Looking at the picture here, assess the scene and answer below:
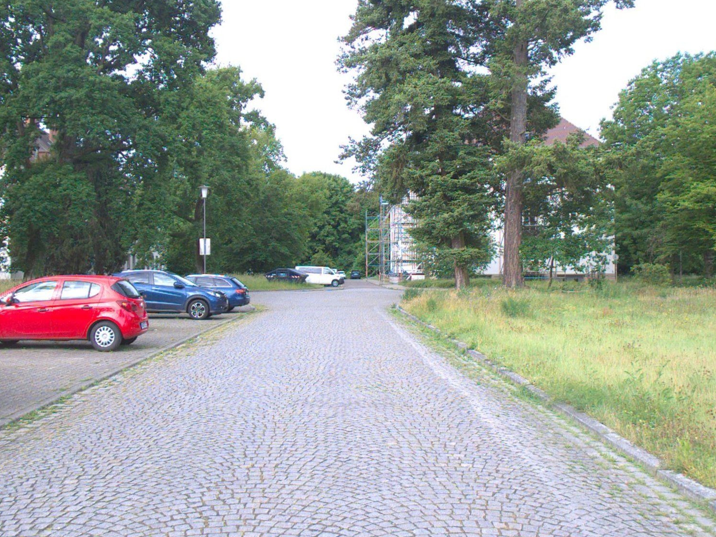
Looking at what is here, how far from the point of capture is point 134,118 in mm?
45234

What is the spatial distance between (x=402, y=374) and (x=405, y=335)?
8.11 meters

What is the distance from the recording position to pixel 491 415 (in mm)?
8405

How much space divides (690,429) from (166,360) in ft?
33.9

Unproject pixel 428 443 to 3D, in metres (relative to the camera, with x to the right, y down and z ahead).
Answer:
(0.64, 1.52, 7.10)

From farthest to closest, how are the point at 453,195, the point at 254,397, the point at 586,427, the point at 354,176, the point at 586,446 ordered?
the point at 354,176 → the point at 453,195 → the point at 254,397 → the point at 586,427 → the point at 586,446

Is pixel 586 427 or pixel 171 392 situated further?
pixel 171 392

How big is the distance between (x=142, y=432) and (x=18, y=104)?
4118 centimetres

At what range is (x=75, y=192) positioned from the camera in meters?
42.2

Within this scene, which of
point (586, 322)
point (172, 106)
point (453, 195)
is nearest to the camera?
point (586, 322)

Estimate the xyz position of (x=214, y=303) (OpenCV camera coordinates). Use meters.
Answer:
(-4.79, 1.11, 25.97)

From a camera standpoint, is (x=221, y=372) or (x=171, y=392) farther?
(x=221, y=372)

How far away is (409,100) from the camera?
35.0 meters

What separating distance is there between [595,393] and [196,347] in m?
10.7

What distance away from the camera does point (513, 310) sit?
21860 mm

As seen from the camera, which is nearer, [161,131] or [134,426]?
[134,426]

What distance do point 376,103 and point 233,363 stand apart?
3369 cm

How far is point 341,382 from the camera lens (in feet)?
36.0

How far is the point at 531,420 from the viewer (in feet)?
27.5

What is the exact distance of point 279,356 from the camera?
14163 millimetres

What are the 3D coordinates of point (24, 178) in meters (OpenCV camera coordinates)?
(-19.59, -5.07, 45.45)

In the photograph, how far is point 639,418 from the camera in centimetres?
740

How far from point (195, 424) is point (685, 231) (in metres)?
45.9
